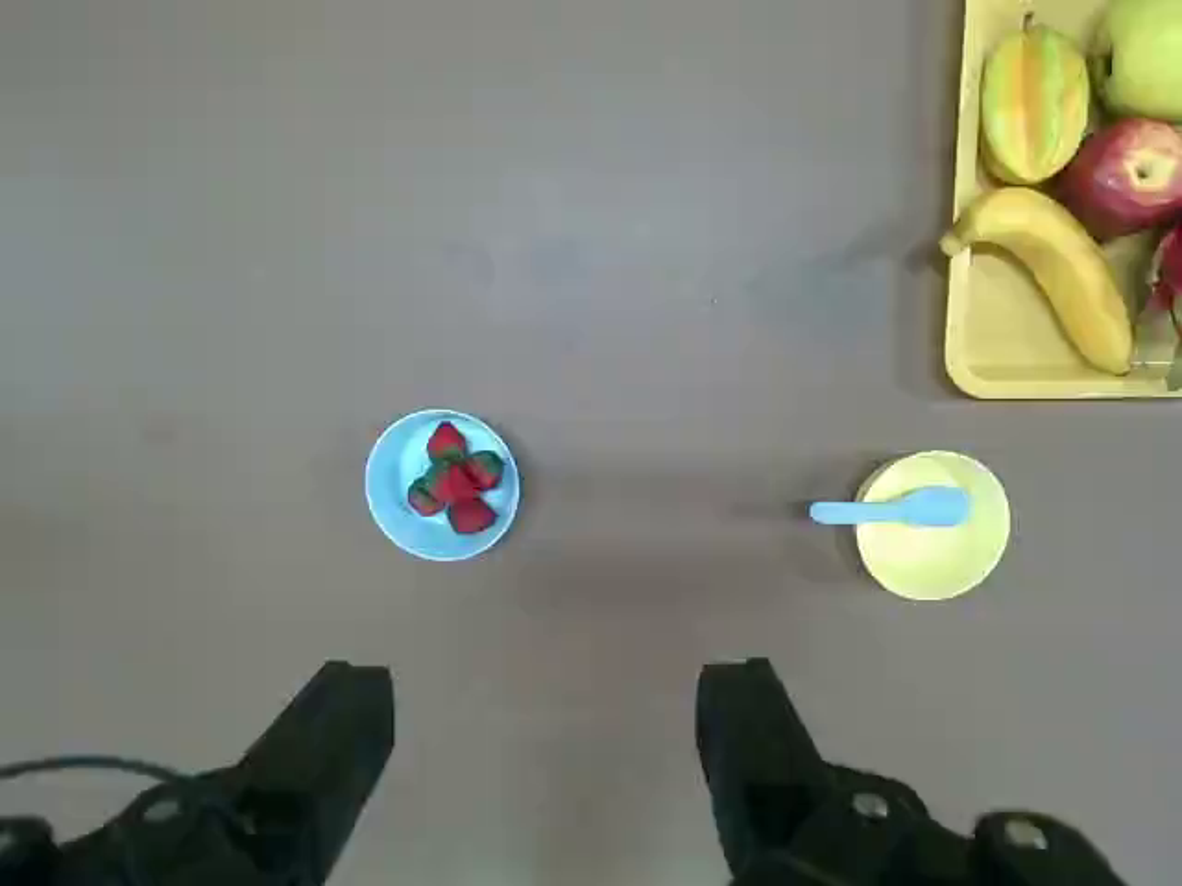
**Question:** Width across the blue bowl located at 385,484, please. Report lengths in centimetres. No need to be exact. Say it as you would aloud.
**Answer:** twelve centimetres

**Question:** How much distance lies between the small yellow bowl located at 933,565 and the pale blue spoon located at 892,512, point to point in centimetres? No need to be exact. Say it as you would aloud.
**Answer:** seven centimetres

**Question:** Depth estimate for the blue bowl located at 385,484, please. Report lengths in centimetres. No need to be exact. Say it as you would aloud.
**Answer:** fifty-seven centimetres

